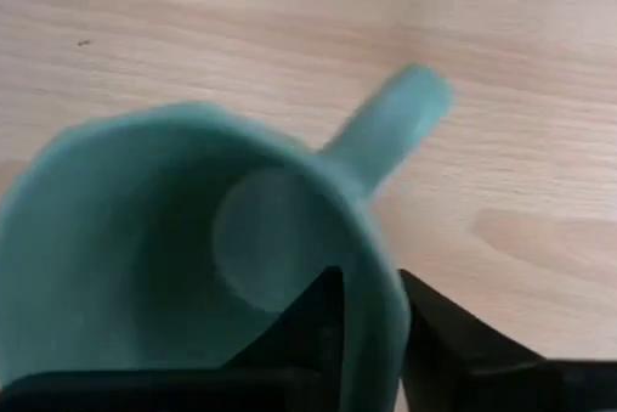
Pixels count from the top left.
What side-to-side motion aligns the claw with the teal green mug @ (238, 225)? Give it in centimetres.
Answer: 5.0 cm to the left.
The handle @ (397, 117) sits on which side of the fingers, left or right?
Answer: Right.
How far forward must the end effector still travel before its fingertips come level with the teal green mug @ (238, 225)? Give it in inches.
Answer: Approximately 2.5 in.
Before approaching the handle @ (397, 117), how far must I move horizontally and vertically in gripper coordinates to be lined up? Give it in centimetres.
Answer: 2.1 cm to the right; 3.6 cm up.
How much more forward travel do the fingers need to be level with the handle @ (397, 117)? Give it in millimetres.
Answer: Approximately 95 mm.
